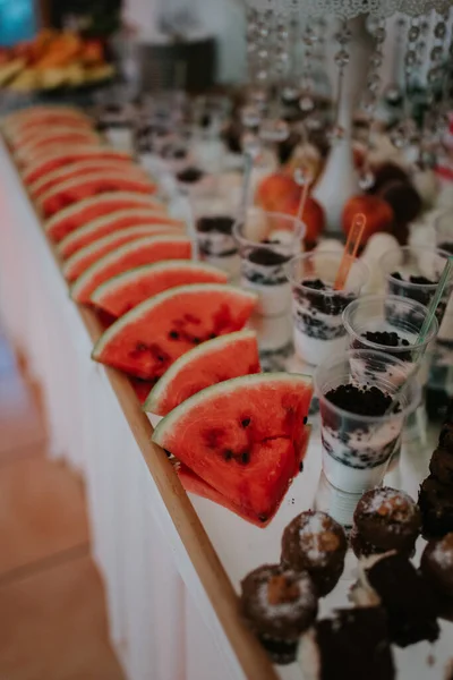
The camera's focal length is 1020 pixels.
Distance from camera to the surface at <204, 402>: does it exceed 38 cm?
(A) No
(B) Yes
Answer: (B) Yes
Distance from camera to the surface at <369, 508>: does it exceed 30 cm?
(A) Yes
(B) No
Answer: (A) Yes
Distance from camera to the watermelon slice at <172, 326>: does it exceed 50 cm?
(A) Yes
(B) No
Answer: (A) Yes
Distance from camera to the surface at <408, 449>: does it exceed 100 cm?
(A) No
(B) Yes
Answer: (A) No
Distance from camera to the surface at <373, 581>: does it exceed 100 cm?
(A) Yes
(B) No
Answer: (B) No
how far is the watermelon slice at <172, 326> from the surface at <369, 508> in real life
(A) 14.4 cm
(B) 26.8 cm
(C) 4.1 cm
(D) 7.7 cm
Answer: (B) 26.8 cm
